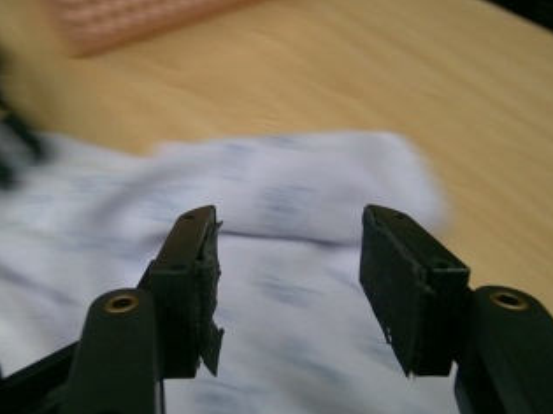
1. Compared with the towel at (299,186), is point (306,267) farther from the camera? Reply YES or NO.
NO.
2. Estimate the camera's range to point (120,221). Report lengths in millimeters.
235 mm.
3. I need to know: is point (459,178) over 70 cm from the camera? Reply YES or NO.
NO.
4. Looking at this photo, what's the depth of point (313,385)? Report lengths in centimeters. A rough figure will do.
19 cm.
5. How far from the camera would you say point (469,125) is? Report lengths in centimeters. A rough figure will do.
31 cm.
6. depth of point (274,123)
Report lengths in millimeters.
297 mm.
